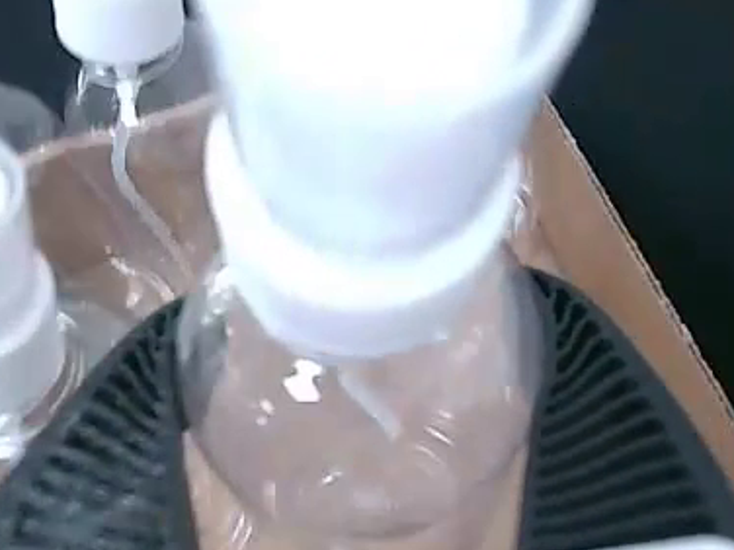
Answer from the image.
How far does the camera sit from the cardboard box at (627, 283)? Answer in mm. ~197 mm.
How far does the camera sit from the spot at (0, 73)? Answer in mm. ~305 mm.
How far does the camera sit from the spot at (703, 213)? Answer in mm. ~260 mm.
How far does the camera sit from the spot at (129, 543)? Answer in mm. ~92 mm.
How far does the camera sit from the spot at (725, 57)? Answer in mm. ~282 mm.
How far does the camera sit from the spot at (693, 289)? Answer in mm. ~250 mm.
